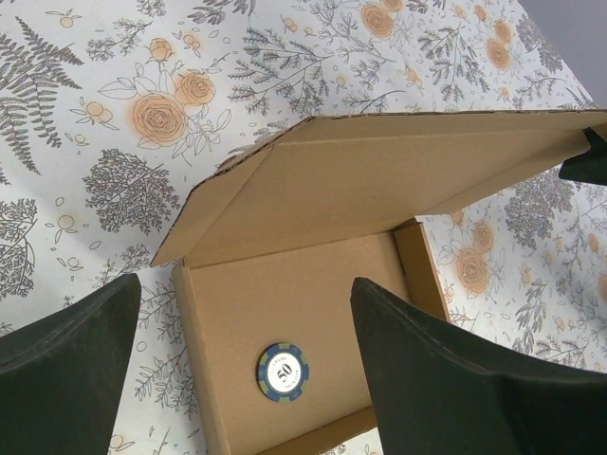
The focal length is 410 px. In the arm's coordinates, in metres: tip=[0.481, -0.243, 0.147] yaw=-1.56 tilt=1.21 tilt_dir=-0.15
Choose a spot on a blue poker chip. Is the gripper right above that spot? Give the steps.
Blue poker chip: pixel (283, 367)
Where the gripper would land: (169, 317)
Gap right in the image ≈ 0.083 m
Gap up in the image ≈ -0.032 m
Image right, in the arm's axes = (cos(yaw), sin(yaw)) = (cos(-1.56), sin(-1.56)) = (0.011, -1.000)
Image up, in the arm's axes = (-sin(yaw), cos(yaw)) = (1.000, 0.011)
Move = gap right · image right + gap up · image up = 0.083 · (0.011, -1.000) + (-0.032) · (1.000, 0.011) = (-0.031, -0.083) m
New position = tip + move = (0.481, -0.243) + (-0.031, -0.083) = (0.450, -0.326) m
Length of the move = √((-0.031)² + (-0.083)²) = 0.089 m
Lined up (within 0.02 m)? 0.089 ≥ 0.02, so no
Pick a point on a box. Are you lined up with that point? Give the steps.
Box: pixel (294, 223)
Where the gripper would land: (169, 317)
Gap right in the image ≈ 0.056 m
Gap up in the image ≈ 0.050 m
Image right, in the arm's axes = (cos(yaw), sin(yaw)) = (cos(-1.56), sin(-1.56)) = (0.011, -1.000)
Image up, in the arm's axes = (-sin(yaw), cos(yaw)) = (1.000, 0.011)
Move = gap right · image right + gap up · image up = 0.056 · (0.011, -1.000) + 0.050 · (1.000, 0.011) = (0.051, -0.055) m
New position = tip + move = (0.481, -0.243) + (0.051, -0.055) = (0.532, -0.298) m
Length of the move = √(0.051² + (-0.055)²) = 0.075 m
Lined up (within 0.02 m)? 0.075 ≥ 0.02, so no
